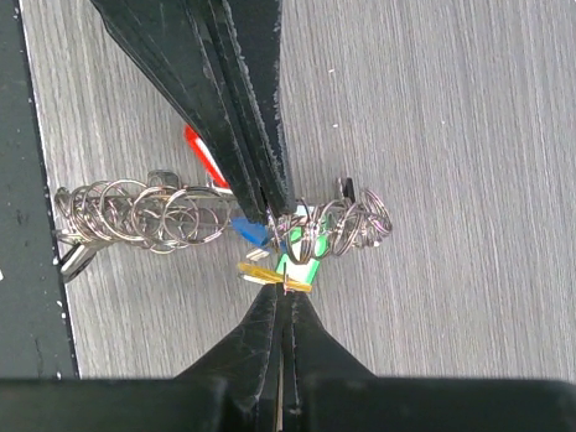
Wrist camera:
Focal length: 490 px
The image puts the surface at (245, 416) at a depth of 4 cm.
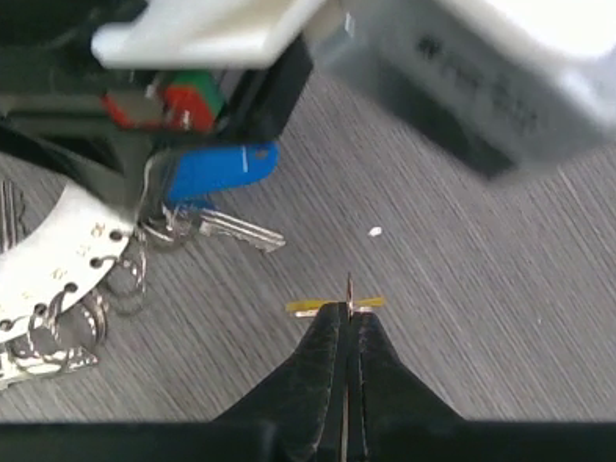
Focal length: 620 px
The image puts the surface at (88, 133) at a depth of 12 cm.
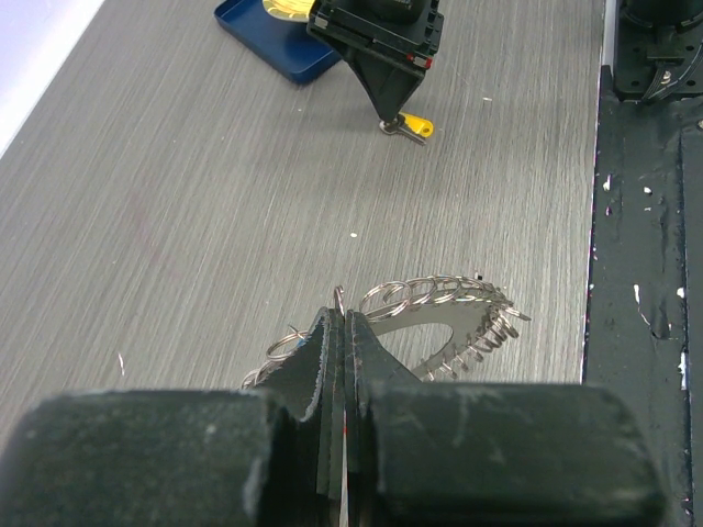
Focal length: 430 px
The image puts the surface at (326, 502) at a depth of 7 cm.
